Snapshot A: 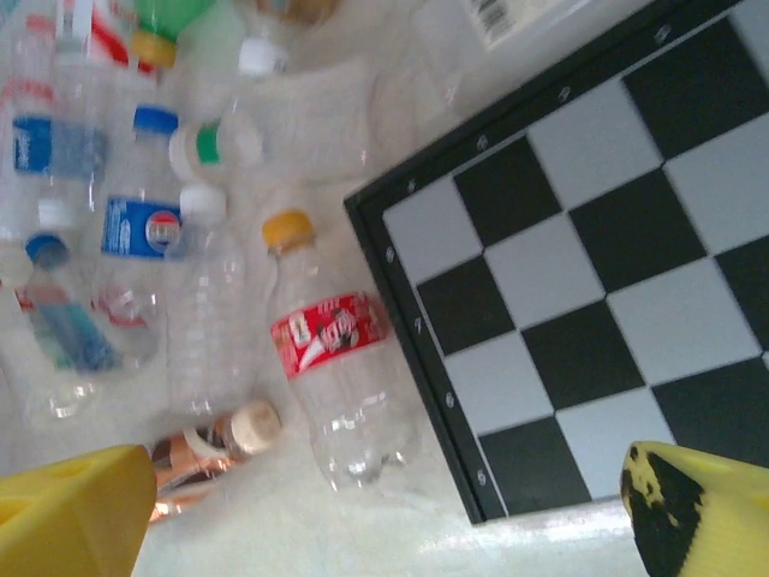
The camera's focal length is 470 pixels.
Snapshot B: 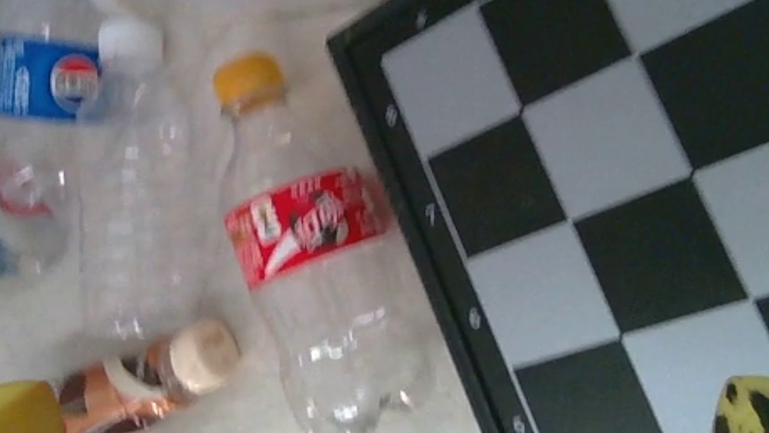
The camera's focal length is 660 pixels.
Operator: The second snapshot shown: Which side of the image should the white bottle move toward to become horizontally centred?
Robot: Right
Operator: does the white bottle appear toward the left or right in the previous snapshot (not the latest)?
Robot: Left
